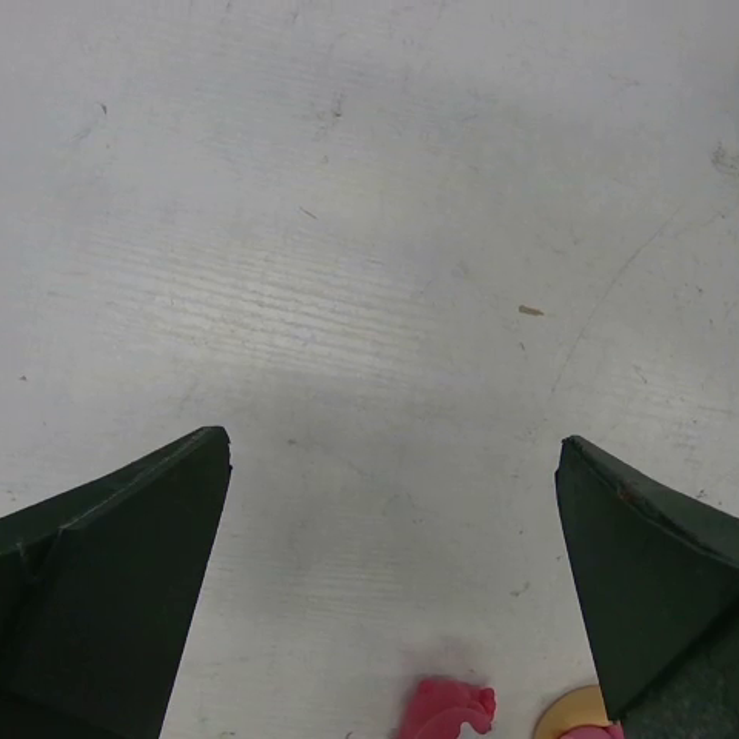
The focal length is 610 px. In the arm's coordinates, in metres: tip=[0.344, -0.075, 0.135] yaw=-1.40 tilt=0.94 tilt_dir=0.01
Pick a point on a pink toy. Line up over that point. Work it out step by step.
Pink toy: pixel (442, 704)
Where the gripper would land: (346, 426)
Gap right in the image ~ 0.039 m
Gap up in the image ~ -0.114 m
Image right, in the arm's axes = (cos(yaw), sin(yaw)) = (cos(-1.40), sin(-1.40)) = (0.170, -0.985)
Image up, in the arm's axes = (-sin(yaw), cos(yaw)) = (0.985, 0.170)
Move = gap right * image right + gap up * image up = 0.039 * (0.170, -0.985) + (-0.114) * (0.985, 0.170) = (-0.106, -0.058) m
Target = tip + move = (0.344, -0.075) + (-0.106, -0.058) = (0.238, -0.133) m
Distance to move = sqrt((-0.106)**2 + (-0.058)**2) = 0.121 m
Lined up before the move (within 0.02 m)? 0.121 >= 0.02, so no
